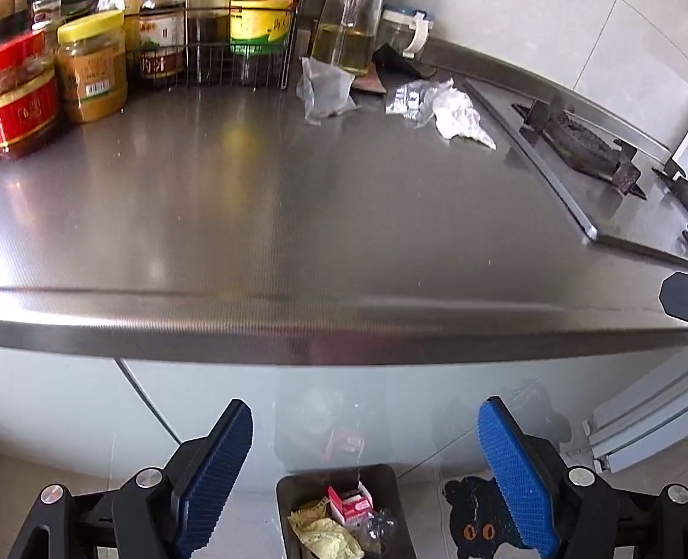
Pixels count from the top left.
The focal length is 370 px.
More than 200 mm between the camera and the yellow wrapper located at (x=328, y=542)?
=> Yes.
More than 530 mm between the camera and the black cat mat located at (x=475, y=527)?
=> Yes.
More than 990 mm between the camera and the dark square trash bin located at (x=405, y=557)?
=> No.
More than 200 mm between the camera and the gas hob located at (x=594, y=162)?
=> Yes.
More than 300 mm between the camera and the steel counter located at (x=247, y=210)?
=> No.
More than 700 mm between the camera and the crumpled white tissue located at (x=460, y=114)?
=> No.
How far away from the viewer does the surface at (x=540, y=480) sit, in mm? Roughly is fine.
=> 64 mm.
